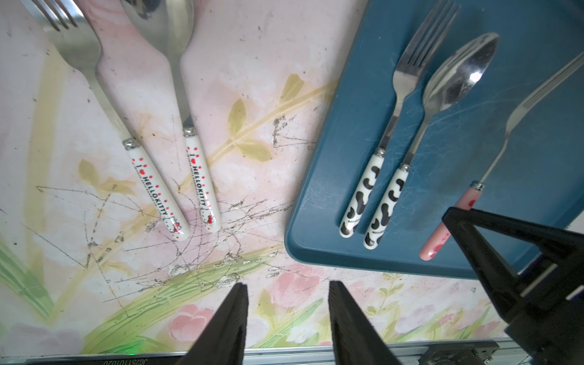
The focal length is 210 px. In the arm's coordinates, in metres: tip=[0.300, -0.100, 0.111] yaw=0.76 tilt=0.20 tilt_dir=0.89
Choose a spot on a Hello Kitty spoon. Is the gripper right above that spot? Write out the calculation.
Hello Kitty spoon: at (199, 180)
Where the gripper would land: (266, 189)
Offset right in the image ~ -0.051 m
Offset up in the image ~ 0.018 m
Image right, in the arm's axes = (cos(yaw), sin(yaw)) = (cos(0.76), sin(0.76)) = (0.725, 0.689)
Image up, in the arm's axes = (-sin(yaw), cos(yaw)) = (-0.689, 0.725)
Move = offset right * image right + offset up * image up = -0.051 * (0.725, 0.689) + 0.018 * (-0.689, 0.725) = (-0.049, -0.022) m
New position = tip + move = (0.300, -0.100) + (-0.049, -0.022) = (0.251, -0.122) m
Distance to move = sqrt((-0.049)**2 + (-0.022)**2) = 0.054 m
Lined up (within 0.02 m)? 0.054 >= 0.02, so no
